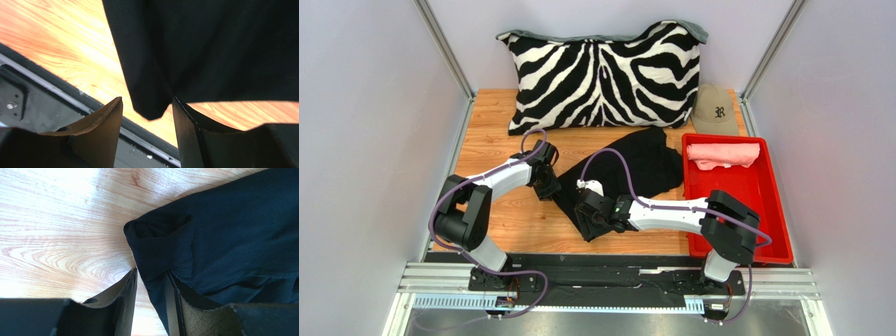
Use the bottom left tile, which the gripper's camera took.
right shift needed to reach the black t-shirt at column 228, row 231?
Yes.
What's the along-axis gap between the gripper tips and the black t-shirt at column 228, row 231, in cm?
Roughly 2.5 centimeters.
